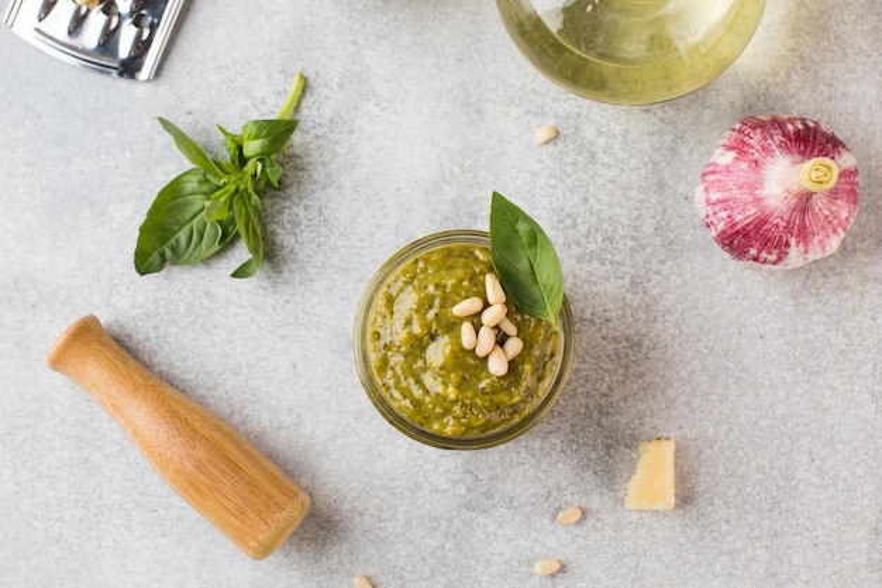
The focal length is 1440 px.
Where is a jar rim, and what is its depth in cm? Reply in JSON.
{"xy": [378, 387], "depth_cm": 49.1}
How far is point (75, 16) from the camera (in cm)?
52.3
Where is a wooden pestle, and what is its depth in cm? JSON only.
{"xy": [186, 442], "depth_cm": 50.9}
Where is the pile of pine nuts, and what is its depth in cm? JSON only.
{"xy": [489, 327], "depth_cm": 47.5}
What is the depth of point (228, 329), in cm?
53.0
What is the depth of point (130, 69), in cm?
52.7
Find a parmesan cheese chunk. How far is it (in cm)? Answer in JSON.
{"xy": [653, 477], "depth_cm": 52.6}
